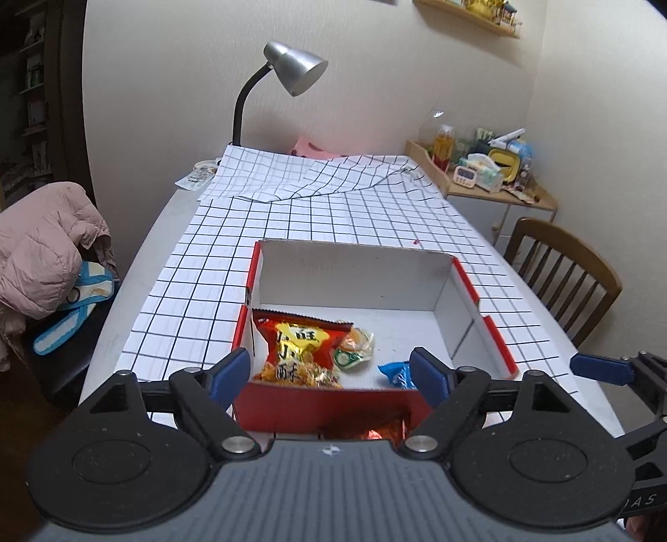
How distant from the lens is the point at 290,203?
0.730m

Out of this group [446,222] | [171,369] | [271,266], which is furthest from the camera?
[446,222]

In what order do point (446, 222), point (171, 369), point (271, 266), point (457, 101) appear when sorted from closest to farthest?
1. point (171, 369)
2. point (271, 266)
3. point (446, 222)
4. point (457, 101)

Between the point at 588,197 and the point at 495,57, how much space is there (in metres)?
0.671

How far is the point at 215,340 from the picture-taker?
383 mm

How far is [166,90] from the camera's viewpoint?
2.663 feet

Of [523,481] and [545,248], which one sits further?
[545,248]

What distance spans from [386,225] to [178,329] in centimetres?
49.8

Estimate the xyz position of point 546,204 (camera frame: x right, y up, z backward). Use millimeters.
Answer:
(875, 294, -1017)

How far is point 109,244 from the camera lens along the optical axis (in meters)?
0.883

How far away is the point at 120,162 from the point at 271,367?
109.7 centimetres

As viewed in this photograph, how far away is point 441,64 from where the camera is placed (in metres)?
0.918

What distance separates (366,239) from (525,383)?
57.1 centimetres

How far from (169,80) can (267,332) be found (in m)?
0.992

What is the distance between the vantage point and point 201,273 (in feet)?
1.594

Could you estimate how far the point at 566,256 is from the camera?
2.683 feet

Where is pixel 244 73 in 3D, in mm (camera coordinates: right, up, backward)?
(-282, 675, -844)

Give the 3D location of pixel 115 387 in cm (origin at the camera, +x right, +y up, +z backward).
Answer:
(-6.7, -3.4, -7.6)

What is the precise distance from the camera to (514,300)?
529 millimetres

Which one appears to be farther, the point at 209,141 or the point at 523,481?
the point at 209,141

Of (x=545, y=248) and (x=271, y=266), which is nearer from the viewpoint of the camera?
(x=271, y=266)

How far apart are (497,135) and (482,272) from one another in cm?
90.2

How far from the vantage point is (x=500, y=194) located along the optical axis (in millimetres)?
974
